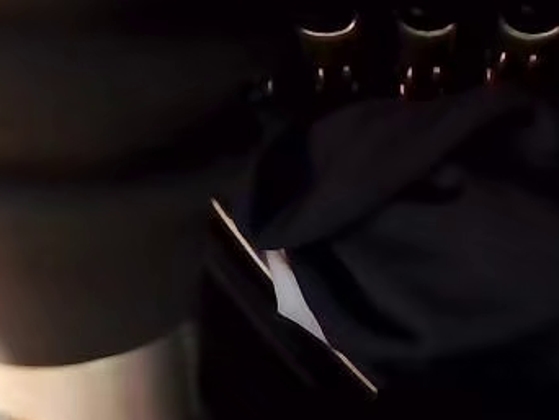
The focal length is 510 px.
Operator: Estimate depth: the surface at (62, 335). In cm, please.
Robot: 6.5 centimetres
Operator: what is distance between the surface at (156, 254) and the surface at (183, 319)
In cm, please.
Robot: 1.1 centimetres
Operator: Find the distance between the surface at (102, 332) and the camera. In cm, please.
Robot: 6.6 centimetres
Operator: Give the depth of the surface at (183, 183) relative to the camera. In cm, please.
Robot: 6.3 centimetres
Operator: Please compute the straight-line distance between the surface at (13, 156) and the surface at (102, 332). In cm, please.
Robot: 2.3 centimetres
Operator: Depth reading at the surface at (183, 319)? In cm, please.
Robot: 7.0 centimetres
Operator: What's the distance from my viewpoint to the surface at (15, 154)? In cm, please.
Robot: 5.6 centimetres
